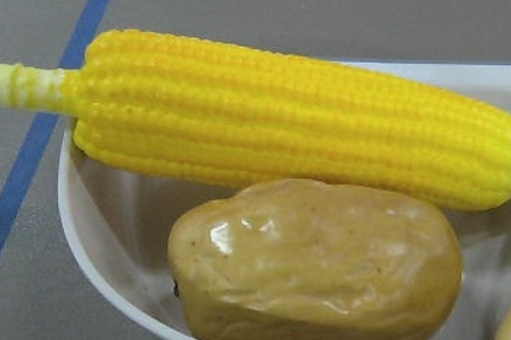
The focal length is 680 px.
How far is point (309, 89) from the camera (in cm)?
21.5
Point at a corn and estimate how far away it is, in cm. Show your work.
Location: (191, 108)
Endpoints: (278, 178), (295, 57)
Apparent size = √((295 - 278)² + (178 - 57)²) = 122 px
True size ≈ 4.0 cm
Depth = focal length × true size / apparent size = 680 × 4.0 / 122 = 22.3 cm
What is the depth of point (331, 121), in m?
0.215
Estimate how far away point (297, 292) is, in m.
0.198
